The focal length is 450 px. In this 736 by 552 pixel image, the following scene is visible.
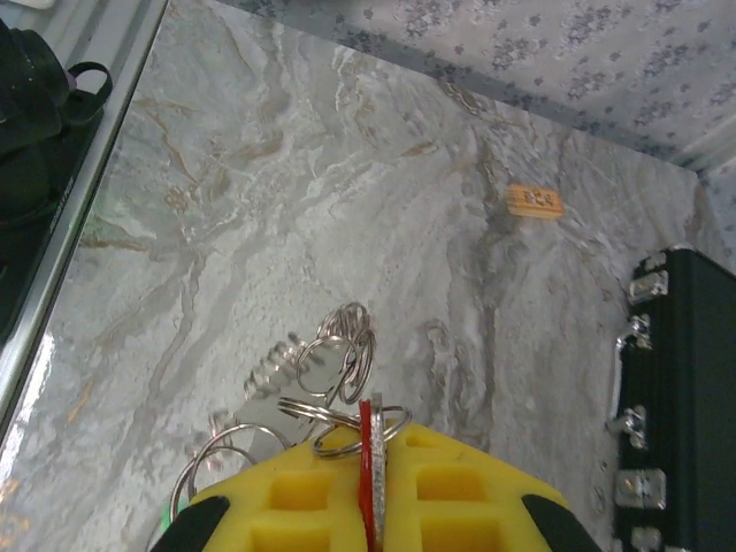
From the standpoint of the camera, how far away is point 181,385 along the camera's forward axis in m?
0.292

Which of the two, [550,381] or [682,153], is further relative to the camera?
[682,153]

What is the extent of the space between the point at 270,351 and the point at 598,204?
1.383 ft

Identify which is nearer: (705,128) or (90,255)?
(90,255)

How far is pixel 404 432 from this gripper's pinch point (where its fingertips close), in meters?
0.012

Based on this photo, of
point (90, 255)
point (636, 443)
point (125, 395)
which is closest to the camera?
point (125, 395)

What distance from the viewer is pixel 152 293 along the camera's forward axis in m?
0.309

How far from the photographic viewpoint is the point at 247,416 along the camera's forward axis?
29.9 centimetres

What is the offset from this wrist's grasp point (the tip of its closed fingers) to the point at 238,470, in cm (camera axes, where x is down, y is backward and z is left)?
(8.9, -19.1, 8.5)

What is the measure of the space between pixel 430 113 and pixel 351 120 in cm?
9.8

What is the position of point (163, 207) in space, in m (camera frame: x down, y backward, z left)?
(-0.052, -0.337, 0.155)

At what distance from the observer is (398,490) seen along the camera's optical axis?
2.58 inches

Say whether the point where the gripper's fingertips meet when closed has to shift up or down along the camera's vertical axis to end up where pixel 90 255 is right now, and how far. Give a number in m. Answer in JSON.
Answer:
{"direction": "up", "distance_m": 0.050}

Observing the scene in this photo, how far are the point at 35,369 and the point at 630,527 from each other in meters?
0.424

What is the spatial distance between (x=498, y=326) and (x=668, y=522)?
183 millimetres

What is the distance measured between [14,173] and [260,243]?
15.8cm

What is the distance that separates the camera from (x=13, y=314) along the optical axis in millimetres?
270

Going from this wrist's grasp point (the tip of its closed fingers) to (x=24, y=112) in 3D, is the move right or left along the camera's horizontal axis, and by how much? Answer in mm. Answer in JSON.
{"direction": "left", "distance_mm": 165}

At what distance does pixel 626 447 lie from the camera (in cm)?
37.4

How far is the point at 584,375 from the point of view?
0.416 meters

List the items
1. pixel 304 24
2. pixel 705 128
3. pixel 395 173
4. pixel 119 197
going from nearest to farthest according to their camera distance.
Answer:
pixel 119 197 < pixel 395 173 < pixel 304 24 < pixel 705 128

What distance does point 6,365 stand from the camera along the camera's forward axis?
0.263m

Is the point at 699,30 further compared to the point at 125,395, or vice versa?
the point at 699,30

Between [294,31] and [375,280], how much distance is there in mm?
284

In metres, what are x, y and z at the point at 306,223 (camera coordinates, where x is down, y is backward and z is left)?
(-0.044, -0.376, 0.053)

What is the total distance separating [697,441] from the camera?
33.8 centimetres

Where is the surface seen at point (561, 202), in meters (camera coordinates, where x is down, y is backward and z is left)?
(-0.083, -0.503, -0.216)
